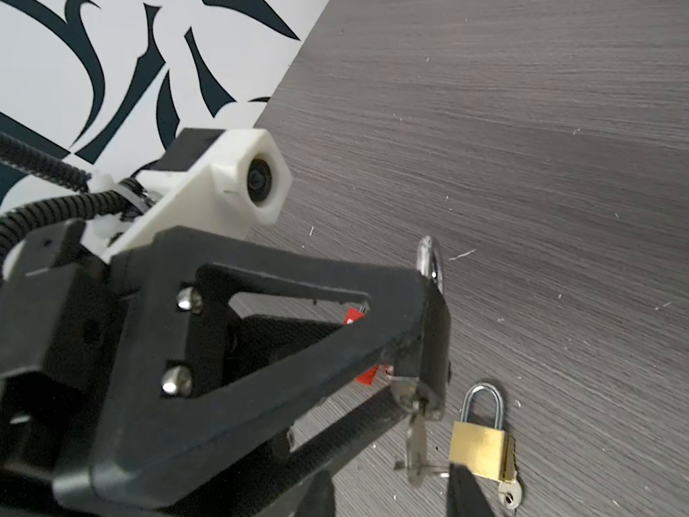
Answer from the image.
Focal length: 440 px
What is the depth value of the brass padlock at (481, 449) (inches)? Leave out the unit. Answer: 10.8
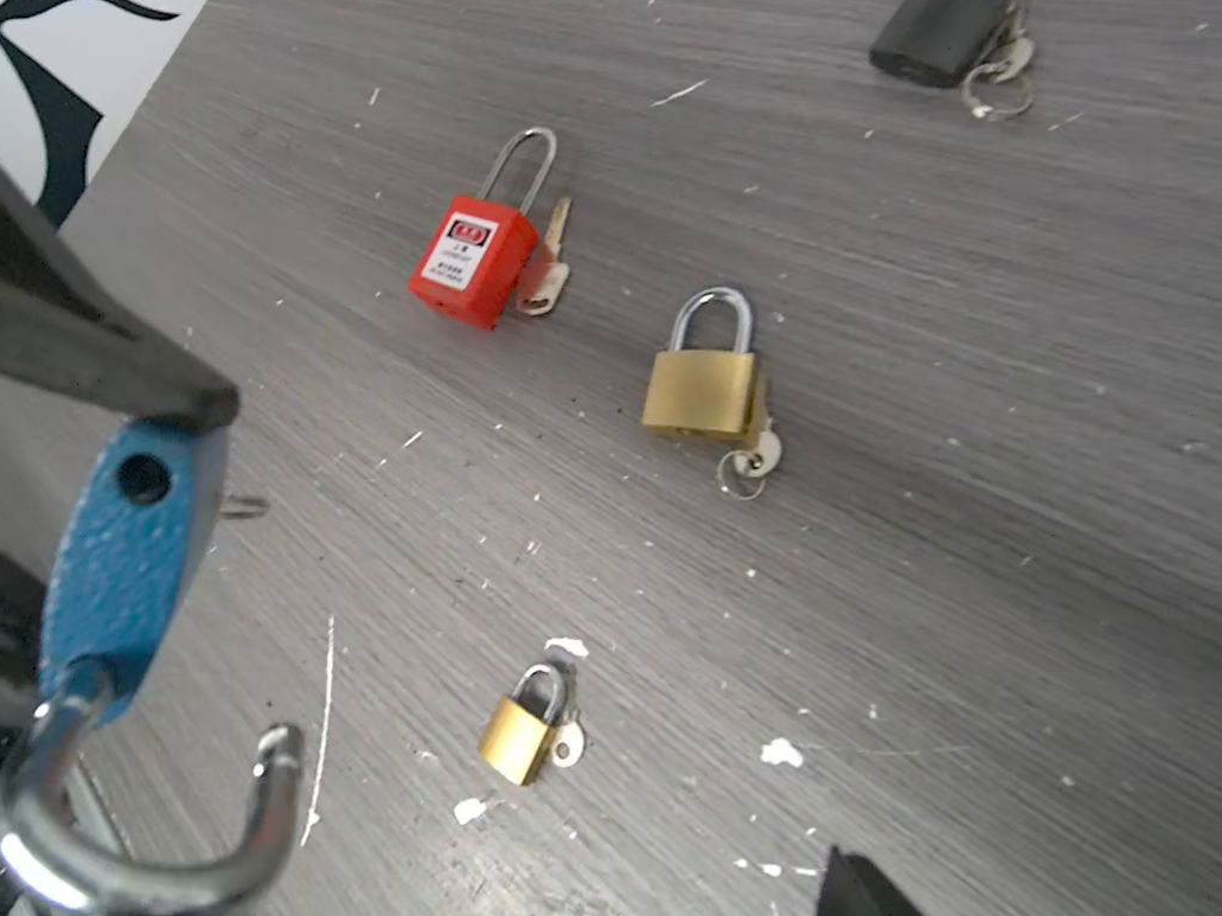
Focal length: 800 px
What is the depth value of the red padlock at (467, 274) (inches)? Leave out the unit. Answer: 12.9
